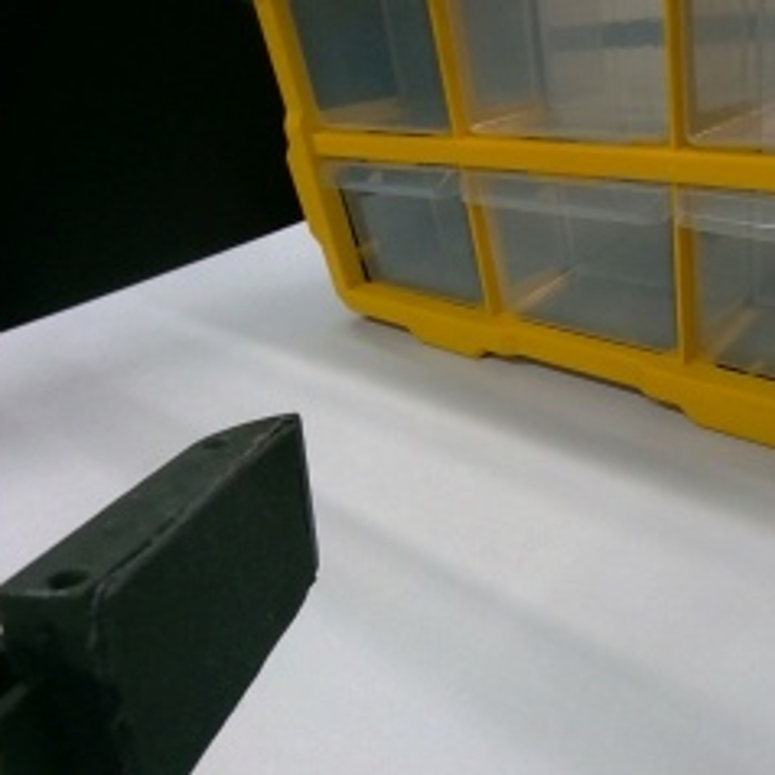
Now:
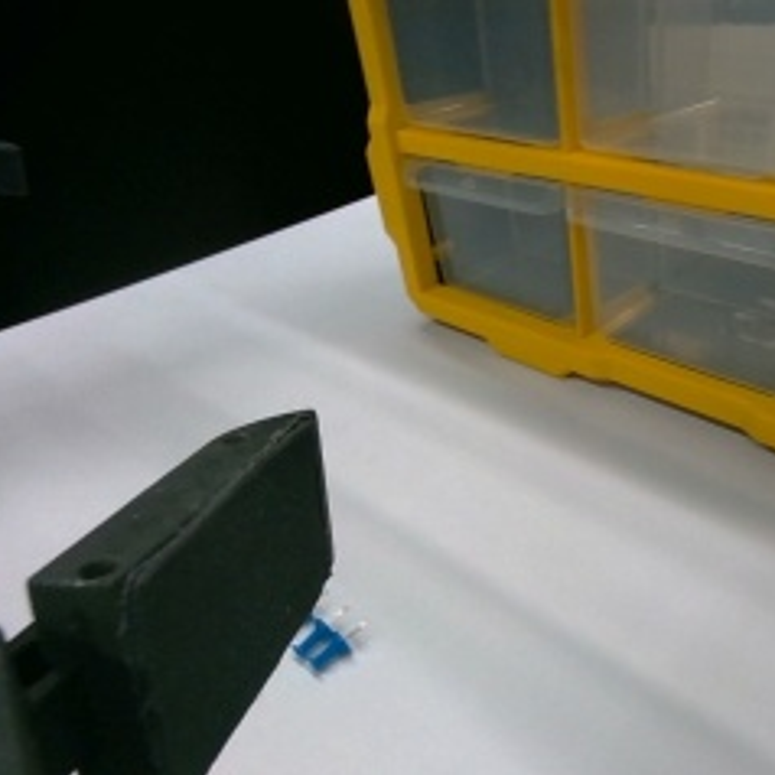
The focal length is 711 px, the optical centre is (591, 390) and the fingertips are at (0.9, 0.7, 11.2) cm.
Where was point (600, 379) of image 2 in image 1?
[510, 355]
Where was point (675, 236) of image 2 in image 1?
[556, 205]
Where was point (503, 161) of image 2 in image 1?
[404, 153]
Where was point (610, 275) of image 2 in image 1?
[517, 257]
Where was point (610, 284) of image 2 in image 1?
[519, 267]
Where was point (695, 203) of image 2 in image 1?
[569, 172]
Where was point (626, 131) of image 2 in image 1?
[516, 117]
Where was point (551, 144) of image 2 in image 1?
[445, 132]
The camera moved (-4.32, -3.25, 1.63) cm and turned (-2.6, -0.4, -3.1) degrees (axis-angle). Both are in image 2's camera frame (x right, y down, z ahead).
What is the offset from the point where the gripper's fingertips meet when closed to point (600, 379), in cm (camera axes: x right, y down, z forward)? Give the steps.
Match in image 1: (510, 355)
Lens distortion: small
With the camera's turn undone = (510, 355) rotated by (2.6, 0.4, 3.1) degrees = (518, 318)
Parallax in x = 518 - 600 = -82 px
Pixels from centre = 518 - 591 = -73 px
Depth = (focal length · move right - pixels from centre · move ahead) / parallax = (711 · (-4.32) - (-73) · 1.63) / (-82) = (-3071.52 - (-118.99)) / (-82) = -2952.53 / (-82) = 36.0 cm
Right of the camera = (x - centre x) · depth / focal length = (600 - 591) · 36.0 / 711 = 0.5 cm
Down from the camera = (y - centre y) · depth / focal length = (379 - 390) · 36.0 / 711 = -0.6 cm
Offset = (right, down, depth) - fingertips = (0.5, -0.6, 36.0) - (0.9, 0.7, 11.2) = (-0.4, -1.3, 24.8) cm
Between the fingers? no
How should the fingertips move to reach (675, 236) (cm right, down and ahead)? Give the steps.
Match in image 1: (556, 205)
Lens distortion: small
With the camera's turn undone = (556, 205) rotated by (2.6, 0.4, 3.1) degrees = (572, 169)
Parallax in x = 572 - 675 = -103 px
Pixels from centre = 572 - 591 = -19 px
Depth = (focal length · move right - pixels from centre · move ahead) / parallax = (711 · (-4.32) - (-19) · 1.63) / (-103) = (-3071.52 - (-30.97)) / (-103) = -3040.55 / (-103) = 29.5 cm
Right of the camera = (x - centre x) · depth / focal length = (675 - 591) · 29.5 / 711 = 3.5 cm
Down from the camera = (y - centre y) · depth / focal length = (236 - 390) · 29.5 / 711 = -6.4 cm
Offset = (right, down, depth) - fingertips = (3.5, -6.4, 29.5) - (0.9, 0.7, 11.2) = (2.6, -7.1, 18.3) cm
Between the fingers? no
